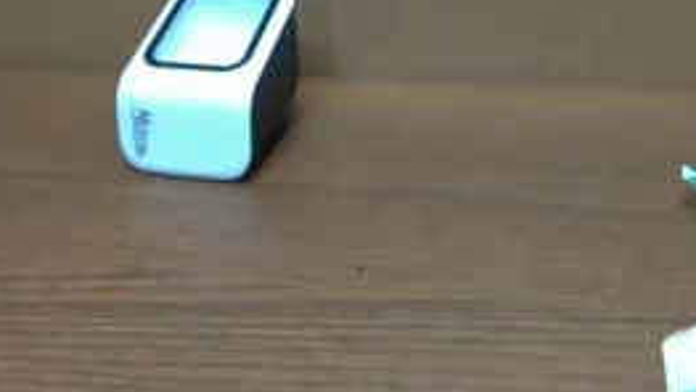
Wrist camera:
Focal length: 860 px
How far off is pixel (99, 62) from whoever took this picture?
=> 70.8 centimeters
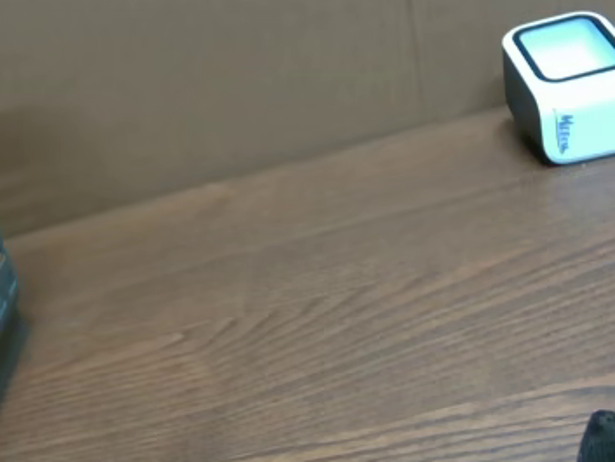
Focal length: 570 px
How far off is pixel (14, 122) from whoever took this picture?
=> 59.4 centimeters
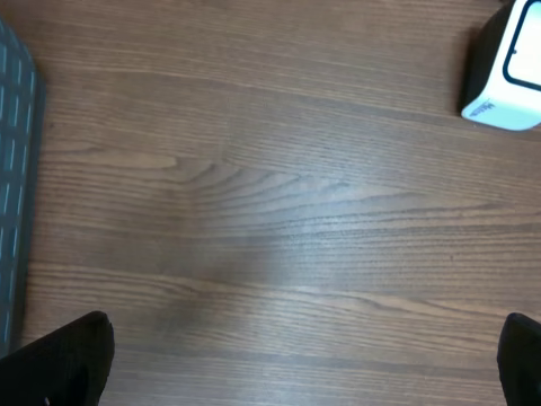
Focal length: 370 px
How far off is pixel (466, 33) from whoever took this picture?
=> 42.4 centimeters
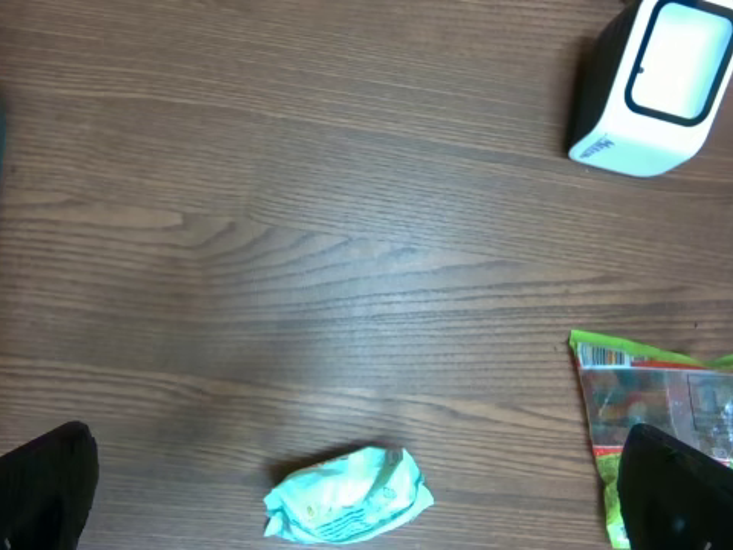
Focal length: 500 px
How far off is pixel (642, 459) from whoever took this picture?
=> 8.5 centimeters
